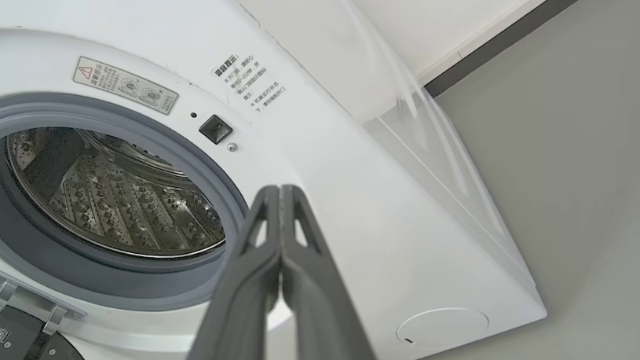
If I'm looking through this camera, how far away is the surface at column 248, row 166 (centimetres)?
35.8 cm
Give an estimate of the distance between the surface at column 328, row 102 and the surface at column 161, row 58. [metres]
0.126 m
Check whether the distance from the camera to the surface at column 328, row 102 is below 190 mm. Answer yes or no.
No
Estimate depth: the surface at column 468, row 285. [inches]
18.1 in
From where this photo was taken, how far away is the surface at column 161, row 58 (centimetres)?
26.5 cm
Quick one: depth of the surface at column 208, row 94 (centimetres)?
30.8 cm
